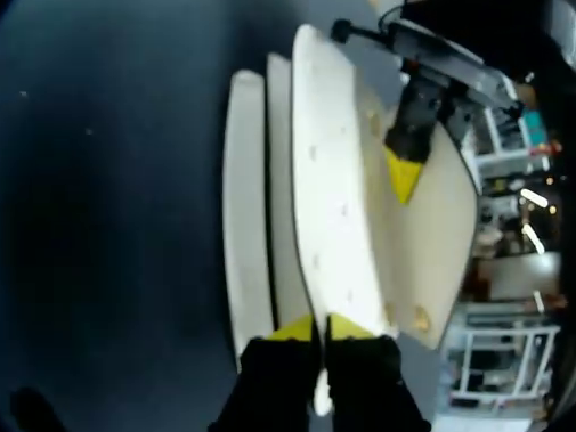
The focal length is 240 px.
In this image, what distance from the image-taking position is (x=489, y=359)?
6.575 feet

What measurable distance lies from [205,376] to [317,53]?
0.197m

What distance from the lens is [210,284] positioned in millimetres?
121

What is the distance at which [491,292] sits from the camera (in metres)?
2.745

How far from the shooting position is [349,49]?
270mm

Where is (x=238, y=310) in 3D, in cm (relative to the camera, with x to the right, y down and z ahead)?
(-2.8, 5.1, 12.3)

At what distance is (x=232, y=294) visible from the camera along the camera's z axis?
0.124m

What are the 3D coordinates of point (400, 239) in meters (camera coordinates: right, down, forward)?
(0.077, 0.016, 0.153)

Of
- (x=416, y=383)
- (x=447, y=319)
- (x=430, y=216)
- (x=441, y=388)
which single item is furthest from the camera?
(x=441, y=388)

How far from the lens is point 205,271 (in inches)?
4.76

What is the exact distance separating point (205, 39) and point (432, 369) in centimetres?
63.6

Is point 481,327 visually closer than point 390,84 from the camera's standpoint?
No

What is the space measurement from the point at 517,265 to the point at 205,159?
14.072ft

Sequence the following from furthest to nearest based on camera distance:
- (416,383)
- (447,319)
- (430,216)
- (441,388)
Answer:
(441,388) → (416,383) → (430,216) → (447,319)

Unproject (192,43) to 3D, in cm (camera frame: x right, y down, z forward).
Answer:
(-6.8, -11.3, 12.3)

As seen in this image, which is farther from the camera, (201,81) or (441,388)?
(441,388)

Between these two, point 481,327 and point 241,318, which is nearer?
point 241,318

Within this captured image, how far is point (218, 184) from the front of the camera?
0.132m

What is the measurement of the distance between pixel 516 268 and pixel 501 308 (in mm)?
1126

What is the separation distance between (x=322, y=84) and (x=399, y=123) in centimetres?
5.1

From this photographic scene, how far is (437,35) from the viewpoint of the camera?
0.078 meters

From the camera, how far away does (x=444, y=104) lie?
0.375 ft

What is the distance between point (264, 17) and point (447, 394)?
366.1 cm
